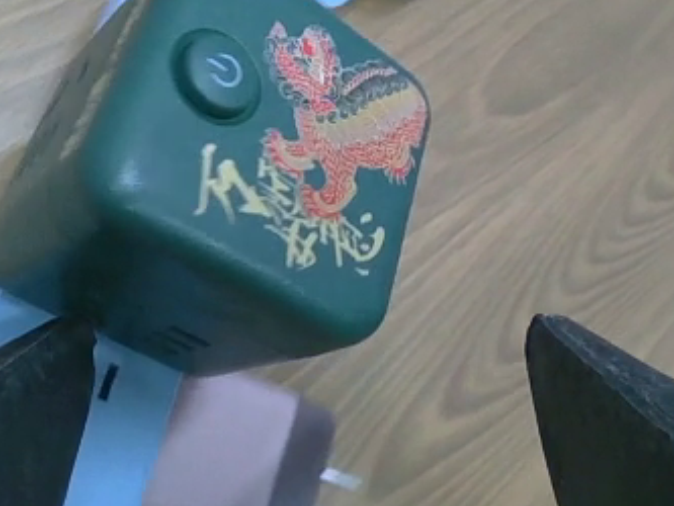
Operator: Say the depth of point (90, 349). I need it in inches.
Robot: approximately 5.9 in
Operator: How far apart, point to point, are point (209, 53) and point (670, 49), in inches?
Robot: approximately 11.4 in
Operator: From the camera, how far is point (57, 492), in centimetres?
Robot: approximately 13.1 cm
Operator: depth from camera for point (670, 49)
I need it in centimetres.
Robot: approximately 34.9 cm
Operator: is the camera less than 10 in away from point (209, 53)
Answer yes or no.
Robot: yes
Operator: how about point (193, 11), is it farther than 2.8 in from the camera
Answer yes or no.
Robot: yes
